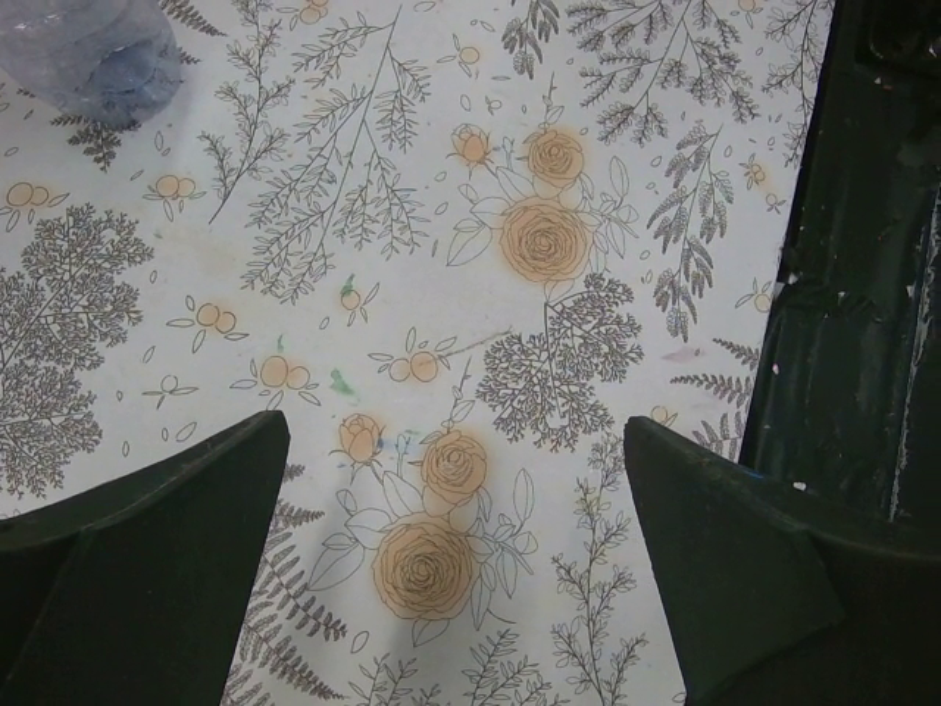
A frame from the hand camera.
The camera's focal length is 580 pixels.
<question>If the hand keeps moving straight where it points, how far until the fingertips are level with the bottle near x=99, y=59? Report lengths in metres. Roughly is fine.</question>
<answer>That'd be 0.14 m.</answer>
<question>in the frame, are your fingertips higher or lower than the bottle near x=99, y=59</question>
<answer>In the frame, the fingertips appear lower than the bottle near x=99, y=59.</answer>
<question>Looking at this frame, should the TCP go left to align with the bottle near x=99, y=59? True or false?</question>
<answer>true</answer>
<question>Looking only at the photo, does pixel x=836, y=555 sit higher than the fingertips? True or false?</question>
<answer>False.</answer>
